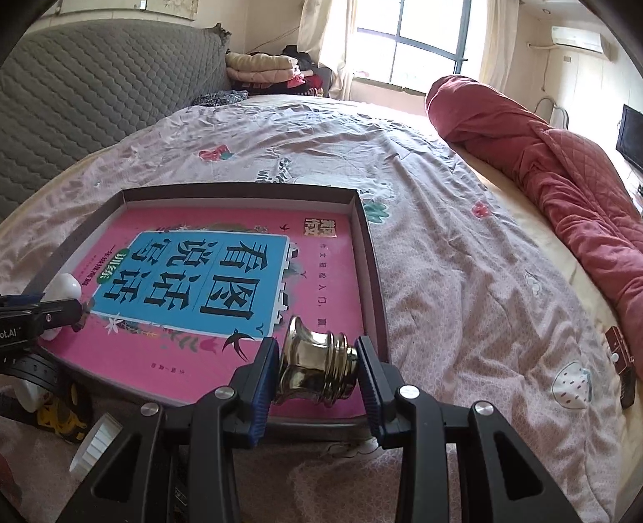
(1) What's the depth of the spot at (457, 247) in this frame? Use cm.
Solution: Approx. 25.1 cm
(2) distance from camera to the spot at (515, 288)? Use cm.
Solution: Approx. 20.4 cm
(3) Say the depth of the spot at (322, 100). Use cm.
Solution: Approx. 127.1 cm
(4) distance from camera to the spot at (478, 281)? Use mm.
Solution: Approx. 208 mm
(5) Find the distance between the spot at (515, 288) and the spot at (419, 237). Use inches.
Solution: Approx. 4.8 in
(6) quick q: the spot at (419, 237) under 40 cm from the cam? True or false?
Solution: True
